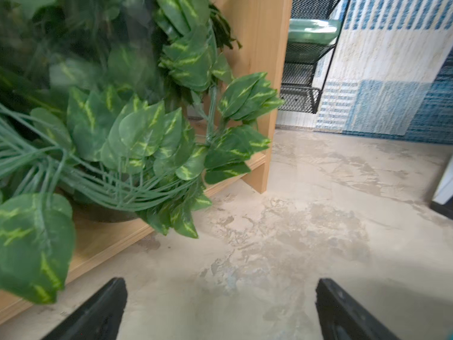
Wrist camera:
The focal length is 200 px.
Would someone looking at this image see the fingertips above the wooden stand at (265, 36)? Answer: no
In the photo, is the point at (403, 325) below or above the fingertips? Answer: below
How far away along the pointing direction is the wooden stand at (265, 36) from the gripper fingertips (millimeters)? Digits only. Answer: 186
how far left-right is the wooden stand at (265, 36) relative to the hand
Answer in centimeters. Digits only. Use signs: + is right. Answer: +4.5
